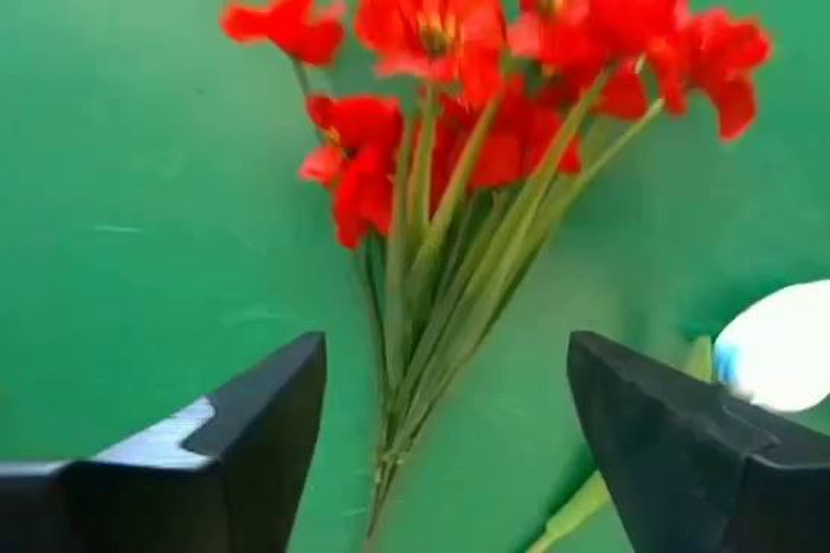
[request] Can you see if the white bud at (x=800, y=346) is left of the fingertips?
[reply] No.
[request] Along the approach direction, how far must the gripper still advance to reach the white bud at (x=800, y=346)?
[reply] In the gripper's forward direction, the gap from the tips to the white bud at (x=800, y=346) measures 3.8 cm.
